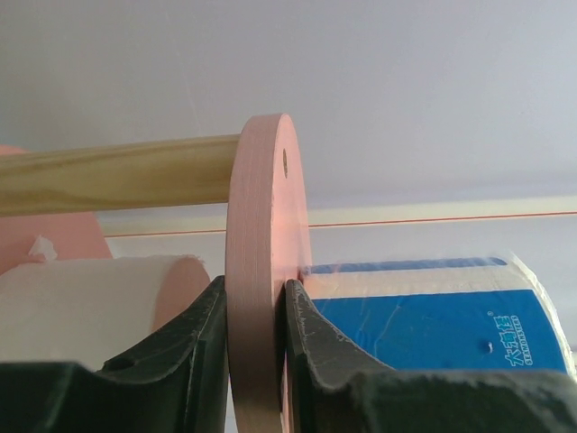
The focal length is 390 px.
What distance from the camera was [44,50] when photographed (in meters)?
0.382

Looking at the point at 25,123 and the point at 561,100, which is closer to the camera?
the point at 561,100

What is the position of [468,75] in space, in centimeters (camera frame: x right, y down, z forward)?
(17.8, -14.0, 38.8)

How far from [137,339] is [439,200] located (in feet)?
1.357

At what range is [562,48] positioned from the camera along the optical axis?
0.368 m

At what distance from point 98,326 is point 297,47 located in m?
0.308

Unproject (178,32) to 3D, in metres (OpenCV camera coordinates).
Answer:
(-0.105, -0.175, 0.368)

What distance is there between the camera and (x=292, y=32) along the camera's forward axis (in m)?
0.365

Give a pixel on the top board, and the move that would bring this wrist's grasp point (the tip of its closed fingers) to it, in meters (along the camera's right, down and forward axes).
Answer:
(261, 225), offset (0.003, -0.022, -0.032)

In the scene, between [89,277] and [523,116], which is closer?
[89,277]

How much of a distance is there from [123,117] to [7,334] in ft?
1.017

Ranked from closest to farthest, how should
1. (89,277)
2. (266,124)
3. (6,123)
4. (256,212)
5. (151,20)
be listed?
(256,212) → (266,124) → (89,277) → (151,20) → (6,123)

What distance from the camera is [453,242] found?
0.510m

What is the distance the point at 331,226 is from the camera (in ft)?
1.609

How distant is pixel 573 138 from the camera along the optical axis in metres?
0.428

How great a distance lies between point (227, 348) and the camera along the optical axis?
0.080m

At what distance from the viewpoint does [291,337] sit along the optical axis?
0.283ft

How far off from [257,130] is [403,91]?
30.5cm
